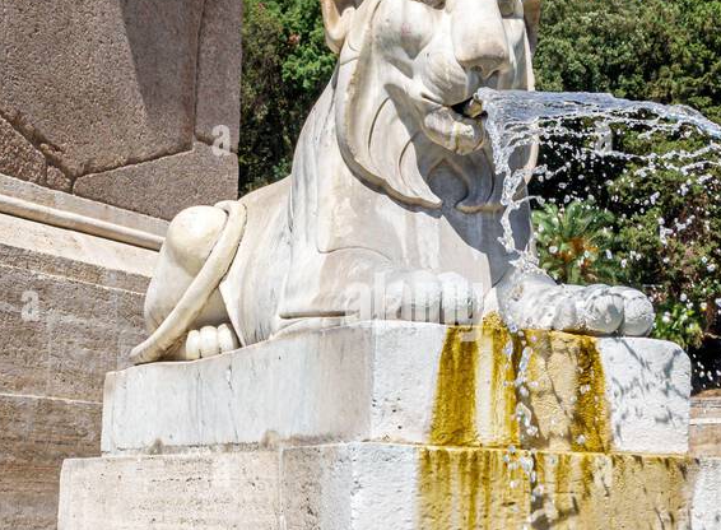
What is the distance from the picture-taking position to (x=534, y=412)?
3594 millimetres

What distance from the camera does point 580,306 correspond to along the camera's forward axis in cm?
378

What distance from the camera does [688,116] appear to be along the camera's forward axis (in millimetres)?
4797

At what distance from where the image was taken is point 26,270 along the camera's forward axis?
760 centimetres

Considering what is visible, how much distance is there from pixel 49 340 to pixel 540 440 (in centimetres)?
458

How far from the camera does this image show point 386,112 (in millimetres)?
4134

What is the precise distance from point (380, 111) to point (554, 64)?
3396 centimetres

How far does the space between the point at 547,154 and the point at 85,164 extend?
82.5ft

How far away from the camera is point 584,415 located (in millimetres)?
3667

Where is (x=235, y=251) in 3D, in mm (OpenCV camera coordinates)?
(-385, -40, 4764)

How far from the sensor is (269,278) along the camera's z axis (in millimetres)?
4347

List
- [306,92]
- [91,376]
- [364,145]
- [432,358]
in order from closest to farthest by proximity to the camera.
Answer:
[432,358]
[364,145]
[91,376]
[306,92]

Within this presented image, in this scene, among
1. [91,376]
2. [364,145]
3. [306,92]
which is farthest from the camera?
[306,92]

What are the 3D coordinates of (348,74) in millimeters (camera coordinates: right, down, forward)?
(-31, -507, 4160)

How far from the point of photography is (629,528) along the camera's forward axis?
356 cm

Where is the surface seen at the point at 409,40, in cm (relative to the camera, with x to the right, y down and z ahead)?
(13, -58, 406)

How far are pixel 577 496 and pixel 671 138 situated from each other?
32.7m

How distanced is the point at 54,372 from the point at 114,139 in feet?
5.39

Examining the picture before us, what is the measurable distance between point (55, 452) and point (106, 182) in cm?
178

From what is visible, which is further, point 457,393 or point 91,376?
point 91,376

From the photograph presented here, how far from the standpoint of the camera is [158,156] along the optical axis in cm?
923

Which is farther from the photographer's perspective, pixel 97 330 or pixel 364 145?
pixel 97 330
